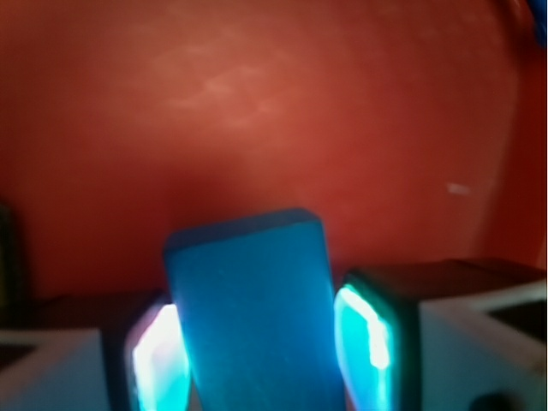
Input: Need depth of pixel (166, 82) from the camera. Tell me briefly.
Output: Roughly 7.9 cm.
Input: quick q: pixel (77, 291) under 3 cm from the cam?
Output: no
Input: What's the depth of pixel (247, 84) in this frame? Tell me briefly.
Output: It's 8.2 cm away.
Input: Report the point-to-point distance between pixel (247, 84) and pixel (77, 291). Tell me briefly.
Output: 8.0 cm or so.
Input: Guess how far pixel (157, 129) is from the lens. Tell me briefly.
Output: 8.0 cm, roughly.
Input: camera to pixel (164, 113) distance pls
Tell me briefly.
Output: Depth: 8.0 cm.
